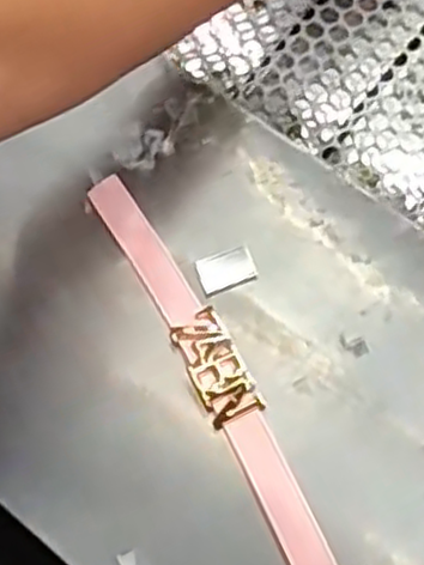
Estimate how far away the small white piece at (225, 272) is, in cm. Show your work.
Opposite edges: (198, 280), (253, 259)
Real span ≈ 3.2 cm
Span in pixels = sqrt((253 - 198)^2 + (280 - 259)^2) = 59 px
Focal length ≈ 840 px
Depth = focal length * real span / span in pixels = 840 * 3.2 / 59 = 45.6 cm
